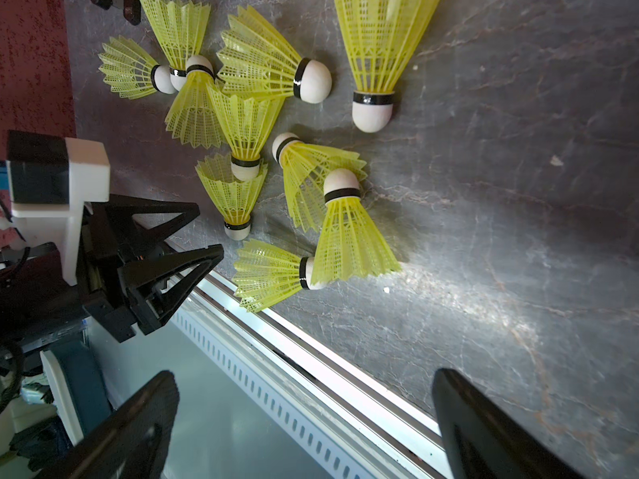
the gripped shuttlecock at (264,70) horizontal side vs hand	left
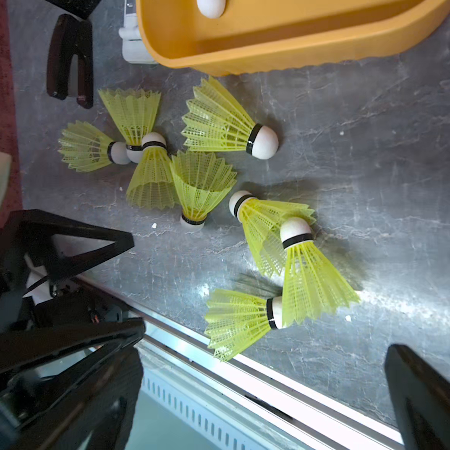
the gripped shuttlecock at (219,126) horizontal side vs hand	left
